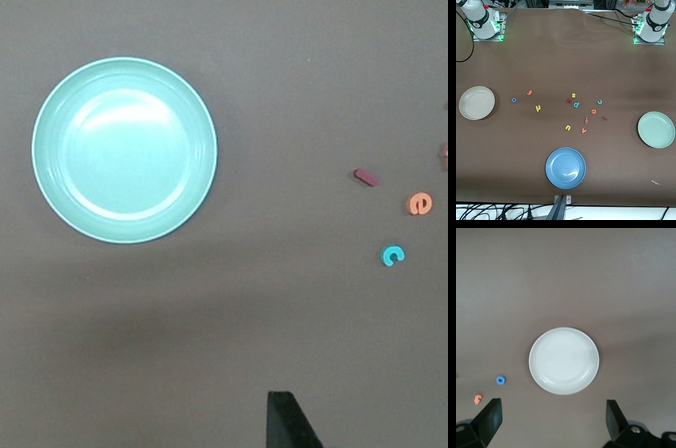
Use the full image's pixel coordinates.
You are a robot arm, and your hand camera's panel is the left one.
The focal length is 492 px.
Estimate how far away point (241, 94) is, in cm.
54.1
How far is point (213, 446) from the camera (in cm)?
59.6
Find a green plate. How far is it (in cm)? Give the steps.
Position in the image: (123, 152)
Edge pixels: (32, 150), (218, 150)
Span in pixels = 218 - 32 = 186 px
True span ~ 19.9 cm
Depth = focal length * true span / span in pixels = 492 * 19.9 / 186 = 52.6 cm
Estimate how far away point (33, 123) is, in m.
0.54
